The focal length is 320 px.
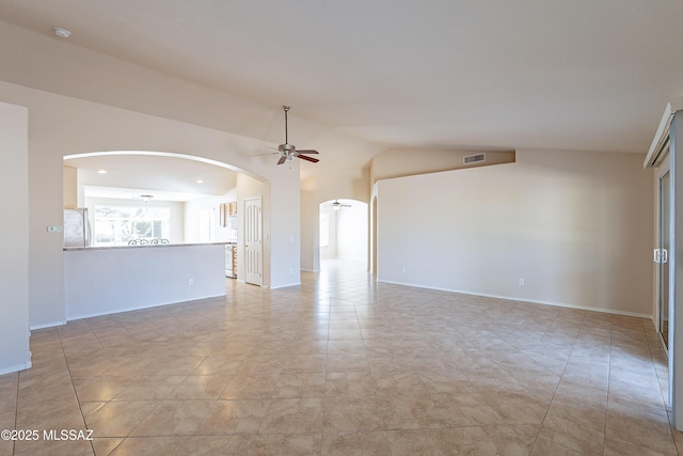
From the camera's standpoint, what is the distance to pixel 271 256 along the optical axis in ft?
23.0

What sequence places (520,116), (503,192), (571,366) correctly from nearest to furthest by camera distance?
(571,366)
(520,116)
(503,192)

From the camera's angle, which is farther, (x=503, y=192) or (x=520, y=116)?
(x=503, y=192)

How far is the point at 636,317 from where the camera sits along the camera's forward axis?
191 inches

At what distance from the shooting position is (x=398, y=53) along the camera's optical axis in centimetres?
297

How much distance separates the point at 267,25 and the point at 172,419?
10.4ft

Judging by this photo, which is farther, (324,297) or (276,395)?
(324,297)

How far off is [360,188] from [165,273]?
243 inches

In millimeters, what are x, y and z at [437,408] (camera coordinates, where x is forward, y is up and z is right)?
(2402, -1348, 714)

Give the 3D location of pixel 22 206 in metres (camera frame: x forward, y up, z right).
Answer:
(2.99, 0.20, -2.96)

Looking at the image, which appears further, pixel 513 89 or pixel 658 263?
pixel 658 263

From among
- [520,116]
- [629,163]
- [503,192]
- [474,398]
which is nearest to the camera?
[474,398]

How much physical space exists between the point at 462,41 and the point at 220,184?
8.31 m

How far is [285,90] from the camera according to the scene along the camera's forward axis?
4.40 m

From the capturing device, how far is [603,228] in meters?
5.16

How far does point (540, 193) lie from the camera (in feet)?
18.8

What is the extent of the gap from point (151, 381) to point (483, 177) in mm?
6214

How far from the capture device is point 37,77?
3779 mm

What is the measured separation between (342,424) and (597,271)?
17.0 ft

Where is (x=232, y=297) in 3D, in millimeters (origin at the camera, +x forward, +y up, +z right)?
(6344, -1369, -2158)

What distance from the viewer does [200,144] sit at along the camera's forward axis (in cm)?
557

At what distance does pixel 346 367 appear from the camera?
3.09m

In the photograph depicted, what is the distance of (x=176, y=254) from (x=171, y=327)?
186 cm
